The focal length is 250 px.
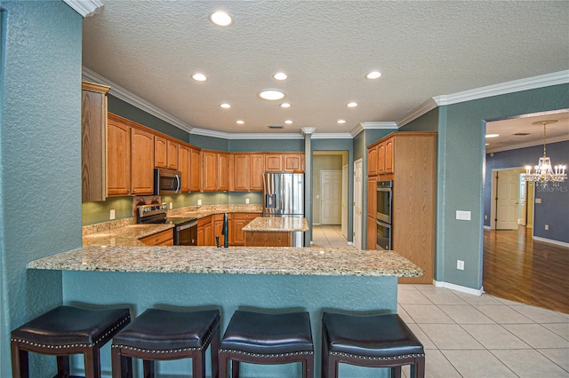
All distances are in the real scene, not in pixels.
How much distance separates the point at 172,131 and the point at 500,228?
10.2 meters

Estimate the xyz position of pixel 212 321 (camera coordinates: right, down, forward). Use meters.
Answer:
(-0.39, 0.72, 1.36)

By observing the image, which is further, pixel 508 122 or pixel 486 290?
pixel 508 122

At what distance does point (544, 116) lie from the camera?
14.1 feet

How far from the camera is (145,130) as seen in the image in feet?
11.5

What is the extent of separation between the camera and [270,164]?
19.7 feet

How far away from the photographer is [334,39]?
7.07ft

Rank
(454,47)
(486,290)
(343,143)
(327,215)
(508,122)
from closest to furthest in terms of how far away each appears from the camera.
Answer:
(454,47)
(486,290)
(508,122)
(343,143)
(327,215)

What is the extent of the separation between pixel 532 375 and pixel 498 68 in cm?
286

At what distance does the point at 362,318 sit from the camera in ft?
4.58

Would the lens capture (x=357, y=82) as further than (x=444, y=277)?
No

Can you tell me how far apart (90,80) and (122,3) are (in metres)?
1.54

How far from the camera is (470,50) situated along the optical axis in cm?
233

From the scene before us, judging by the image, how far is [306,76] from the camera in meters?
2.92

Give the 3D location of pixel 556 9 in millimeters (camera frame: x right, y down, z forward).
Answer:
(1944, -1288, 1809)

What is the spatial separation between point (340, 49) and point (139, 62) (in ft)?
6.69

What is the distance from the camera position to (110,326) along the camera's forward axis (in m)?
1.35

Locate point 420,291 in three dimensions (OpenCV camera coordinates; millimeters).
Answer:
(1861, 1410, 3469)

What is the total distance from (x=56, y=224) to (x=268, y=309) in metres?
1.41

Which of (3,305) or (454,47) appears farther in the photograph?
(454,47)

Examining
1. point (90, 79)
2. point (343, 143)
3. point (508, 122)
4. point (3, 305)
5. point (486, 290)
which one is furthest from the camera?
point (343, 143)

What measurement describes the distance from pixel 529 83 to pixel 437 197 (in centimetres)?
166

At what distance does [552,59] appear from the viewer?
2512mm
